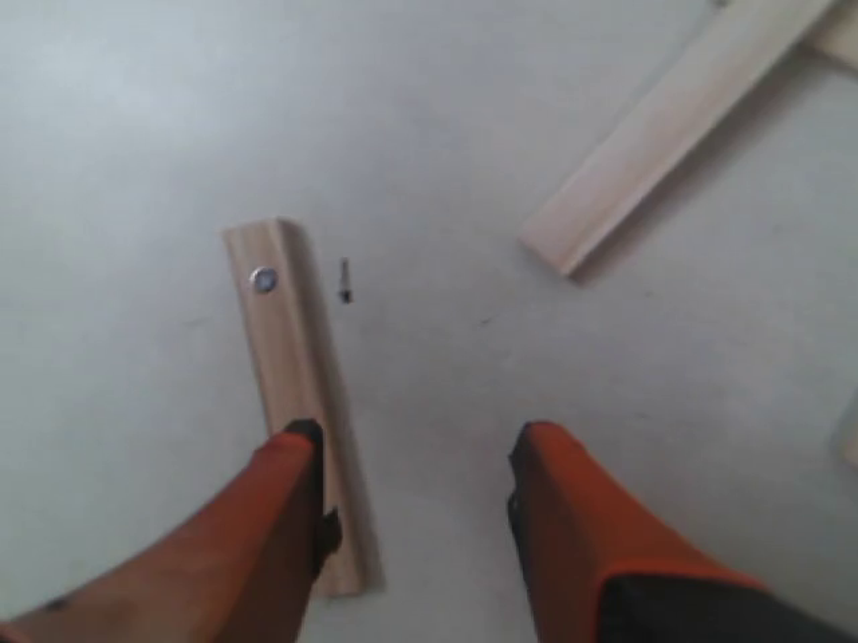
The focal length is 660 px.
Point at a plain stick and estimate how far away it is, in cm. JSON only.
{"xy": [670, 134], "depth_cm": 17.0}
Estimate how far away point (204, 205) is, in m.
0.20
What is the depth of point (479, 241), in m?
0.18
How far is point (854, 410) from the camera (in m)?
0.17
